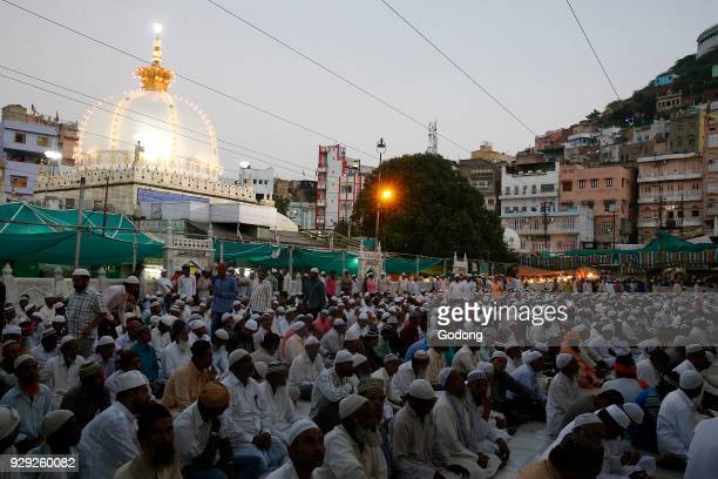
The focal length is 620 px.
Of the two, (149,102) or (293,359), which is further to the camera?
(149,102)

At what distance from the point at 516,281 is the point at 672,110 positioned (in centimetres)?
6048

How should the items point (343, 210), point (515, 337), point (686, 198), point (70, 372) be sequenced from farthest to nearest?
point (343, 210), point (686, 198), point (515, 337), point (70, 372)

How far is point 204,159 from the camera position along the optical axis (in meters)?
34.9

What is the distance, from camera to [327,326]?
10.3 m

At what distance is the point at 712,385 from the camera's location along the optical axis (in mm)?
6129

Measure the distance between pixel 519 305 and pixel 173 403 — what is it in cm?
906

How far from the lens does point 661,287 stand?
94.2 feet

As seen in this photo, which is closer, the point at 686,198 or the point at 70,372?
the point at 70,372

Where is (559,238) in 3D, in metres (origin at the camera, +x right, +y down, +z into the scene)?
(17.14, -0.05, 52.78)

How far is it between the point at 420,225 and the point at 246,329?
956 inches

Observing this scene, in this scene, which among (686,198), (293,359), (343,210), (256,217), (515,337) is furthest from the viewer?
(343,210)

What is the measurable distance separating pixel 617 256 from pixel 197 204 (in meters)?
22.3

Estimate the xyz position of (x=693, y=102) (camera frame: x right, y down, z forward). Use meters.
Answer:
(39.91, -16.28, 73.38)

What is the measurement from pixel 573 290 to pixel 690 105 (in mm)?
60100

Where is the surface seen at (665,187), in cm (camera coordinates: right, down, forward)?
(2541, -432, 5100)

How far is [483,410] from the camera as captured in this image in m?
5.71

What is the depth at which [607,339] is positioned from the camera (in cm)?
1045

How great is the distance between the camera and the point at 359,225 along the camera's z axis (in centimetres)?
3653

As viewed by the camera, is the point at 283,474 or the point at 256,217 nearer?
the point at 283,474

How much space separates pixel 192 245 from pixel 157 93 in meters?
21.5

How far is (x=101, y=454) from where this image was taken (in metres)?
3.82

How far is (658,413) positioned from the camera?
17.9 ft
